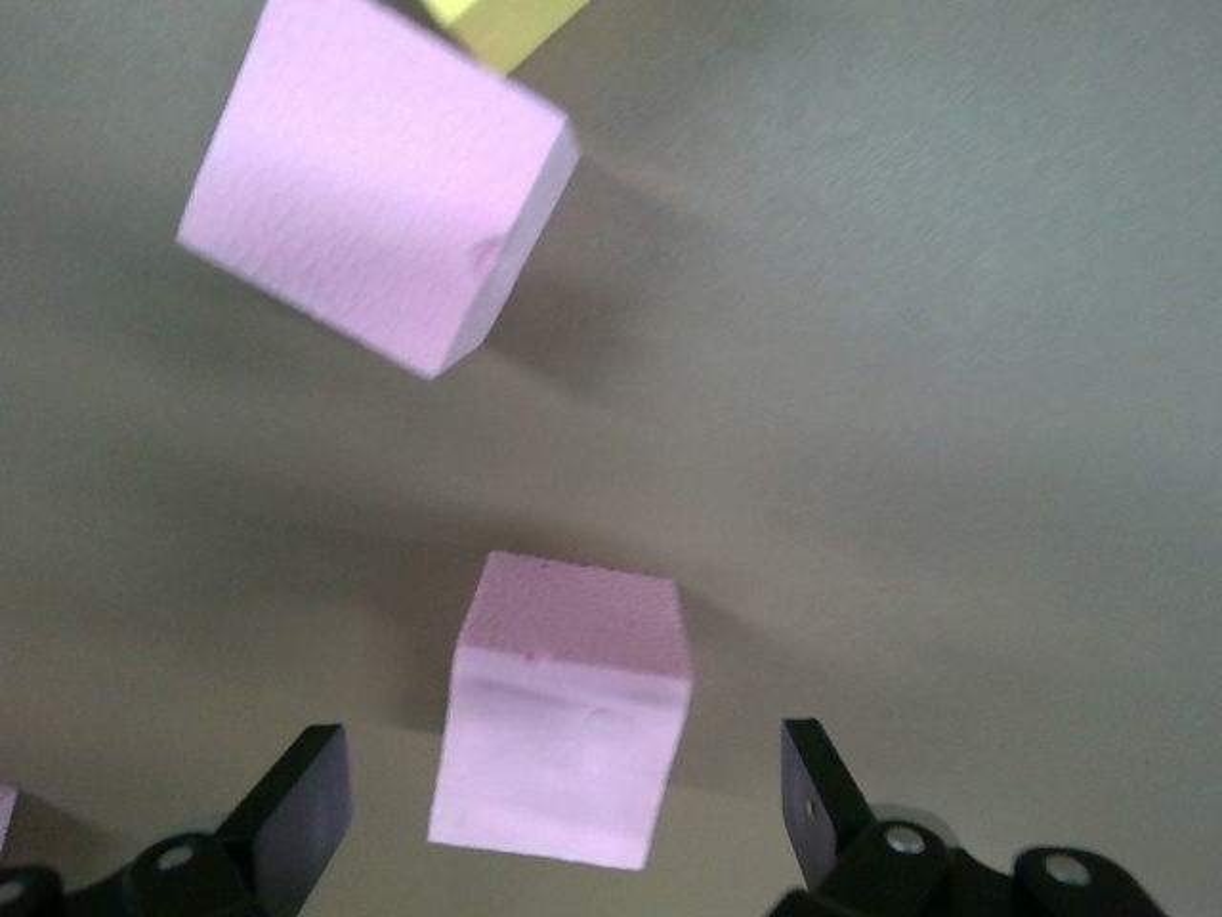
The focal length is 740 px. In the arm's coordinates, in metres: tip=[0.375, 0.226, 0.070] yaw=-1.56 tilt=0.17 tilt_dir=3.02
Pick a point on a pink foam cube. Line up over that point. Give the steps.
Pink foam cube: at (564, 738)
Spot straight below the gripper: (572, 684)
Error right in the picture ≈ -0.003 m
Error up in the picture ≈ -0.015 m
Picture right, in the arm's axes = (cos(yaw), sin(yaw)) = (cos(-1.56), sin(-1.56)) = (0.011, -1.000)
Picture up, in the arm's axes = (-sin(yaw), cos(yaw)) = (1.000, 0.011)
Move = error right × picture right + error up × picture up = -0.003 × (0.011, -1.000) + (-0.015) × (1.000, 0.011) = (-0.015, 0.003) m
Target = tip + move = (0.375, 0.226) + (-0.015, 0.003) = (0.360, 0.229) m
Distance to move = √((-0.015)² + 0.003²) = 0.015 m
Lined up to begin with (within 0.02 m)? 0.015 < 0.02, so yes
